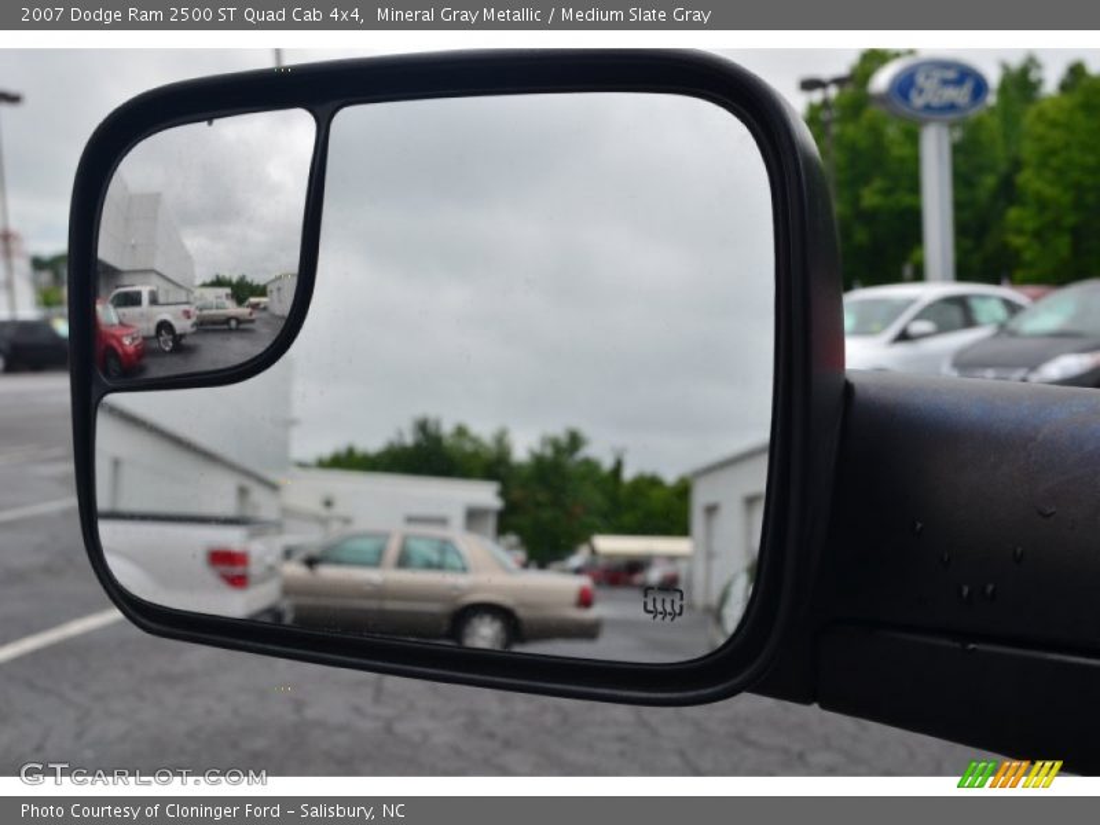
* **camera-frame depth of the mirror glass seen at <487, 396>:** 79.7 centimeters
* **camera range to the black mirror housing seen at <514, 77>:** 78.9 centimeters
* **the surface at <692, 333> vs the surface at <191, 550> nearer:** the surface at <692, 333>
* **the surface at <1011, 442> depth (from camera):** 75.8 centimeters
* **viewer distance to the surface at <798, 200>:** 72.1 centimeters
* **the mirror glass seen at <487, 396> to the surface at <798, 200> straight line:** 15.4 centimeters
